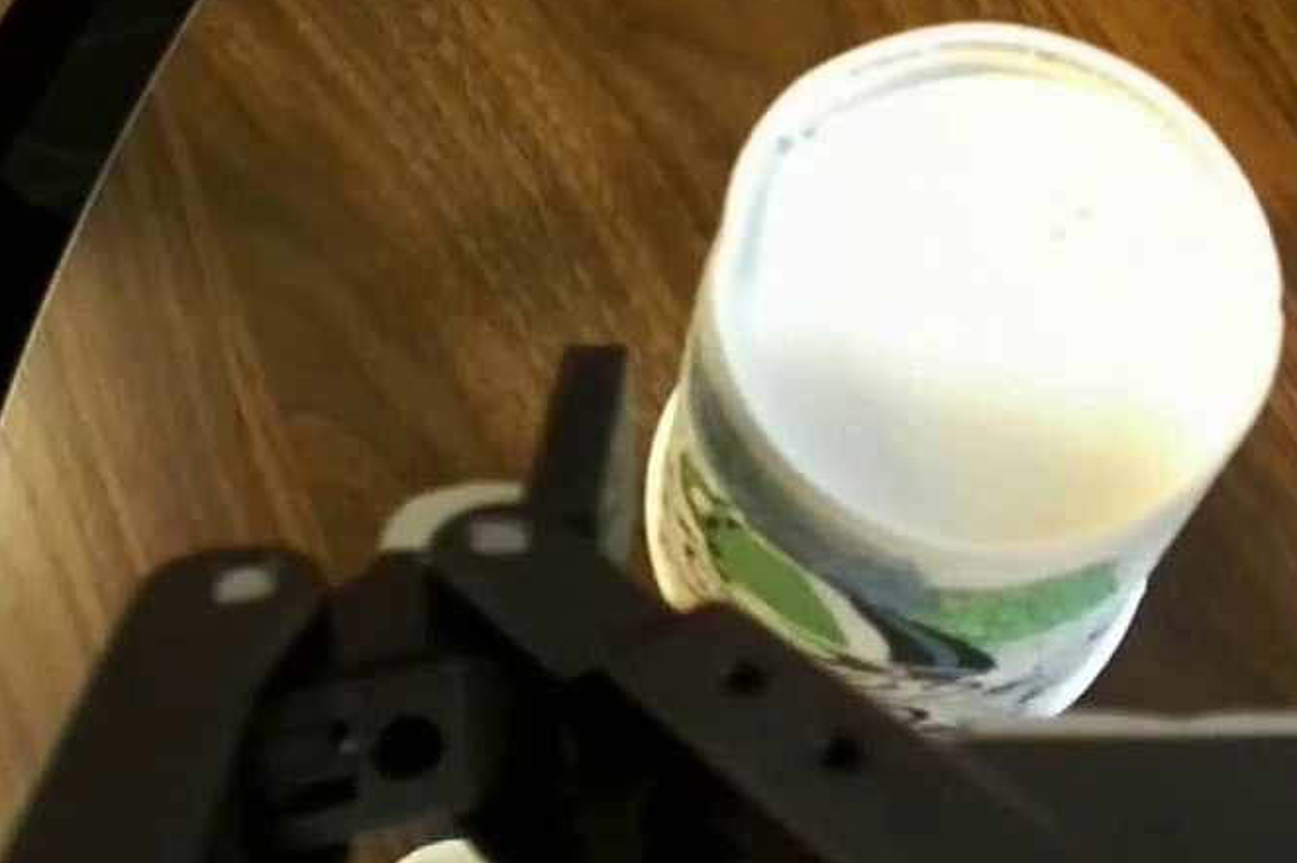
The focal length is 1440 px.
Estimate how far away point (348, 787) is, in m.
0.112
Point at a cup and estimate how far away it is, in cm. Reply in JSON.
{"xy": [968, 397], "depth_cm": 14.5}
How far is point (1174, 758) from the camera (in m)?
0.094
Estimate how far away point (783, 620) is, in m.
0.171
